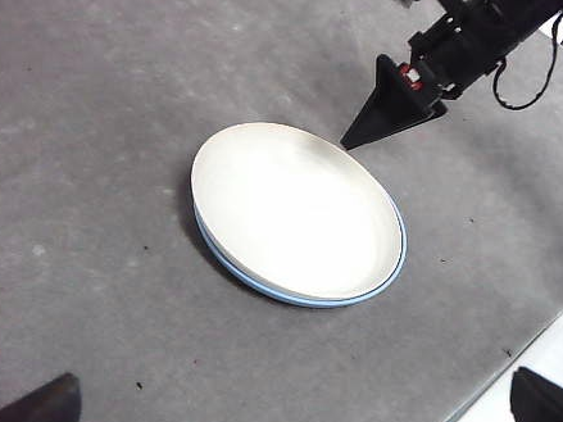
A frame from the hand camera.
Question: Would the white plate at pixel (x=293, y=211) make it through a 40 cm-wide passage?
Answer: yep

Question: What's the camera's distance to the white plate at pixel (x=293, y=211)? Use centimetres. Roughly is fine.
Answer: 54 cm

